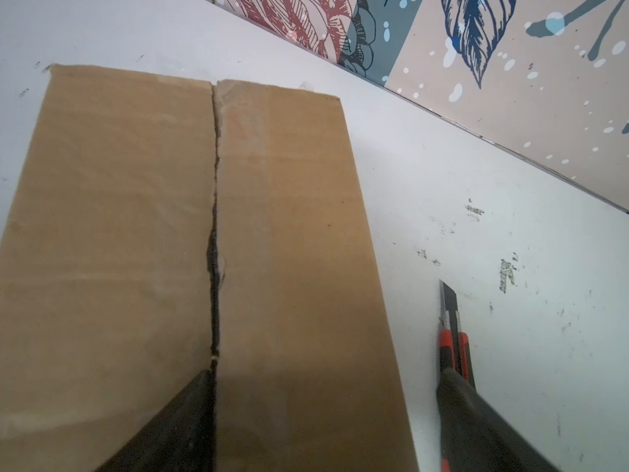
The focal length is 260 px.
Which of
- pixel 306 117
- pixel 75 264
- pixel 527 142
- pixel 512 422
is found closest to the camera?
pixel 75 264

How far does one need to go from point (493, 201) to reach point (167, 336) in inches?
17.43

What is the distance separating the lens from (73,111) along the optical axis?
0.113 metres

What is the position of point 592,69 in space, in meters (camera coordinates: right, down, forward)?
(0.389, -0.218, 0.345)

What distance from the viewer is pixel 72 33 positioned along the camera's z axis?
0.323 metres

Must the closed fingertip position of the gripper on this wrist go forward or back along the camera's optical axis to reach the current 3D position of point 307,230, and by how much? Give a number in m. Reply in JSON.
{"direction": "forward", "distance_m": 0.020}

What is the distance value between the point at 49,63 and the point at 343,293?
0.408 m

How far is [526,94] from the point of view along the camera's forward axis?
397 mm

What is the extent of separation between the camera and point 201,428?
8.5 cm

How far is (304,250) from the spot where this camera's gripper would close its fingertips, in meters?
0.047

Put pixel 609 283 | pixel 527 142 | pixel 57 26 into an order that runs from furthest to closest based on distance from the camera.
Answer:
1. pixel 527 142
2. pixel 609 283
3. pixel 57 26

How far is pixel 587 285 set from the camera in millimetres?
368

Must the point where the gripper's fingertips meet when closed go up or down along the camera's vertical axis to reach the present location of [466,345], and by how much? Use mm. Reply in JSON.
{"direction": "down", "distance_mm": 61}

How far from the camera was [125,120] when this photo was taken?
11.6cm

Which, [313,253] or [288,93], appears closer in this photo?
[313,253]

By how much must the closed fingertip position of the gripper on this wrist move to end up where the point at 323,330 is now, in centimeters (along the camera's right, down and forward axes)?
(0.0, -1.5, 0.7)

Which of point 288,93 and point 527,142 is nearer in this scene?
point 288,93

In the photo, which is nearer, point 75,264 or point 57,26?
point 75,264

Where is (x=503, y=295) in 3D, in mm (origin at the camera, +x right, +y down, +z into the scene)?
(243, 71, 327)

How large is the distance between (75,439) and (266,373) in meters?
0.053

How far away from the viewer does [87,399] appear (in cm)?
8.1

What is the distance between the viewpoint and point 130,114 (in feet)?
0.385

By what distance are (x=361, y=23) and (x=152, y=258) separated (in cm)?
44.8

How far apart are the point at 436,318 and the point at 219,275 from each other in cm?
27.0

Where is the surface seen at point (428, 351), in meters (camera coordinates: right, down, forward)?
(0.122, 0.115, 0.279)

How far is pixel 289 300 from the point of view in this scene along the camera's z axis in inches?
4.05

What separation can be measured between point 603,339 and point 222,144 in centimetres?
51.3
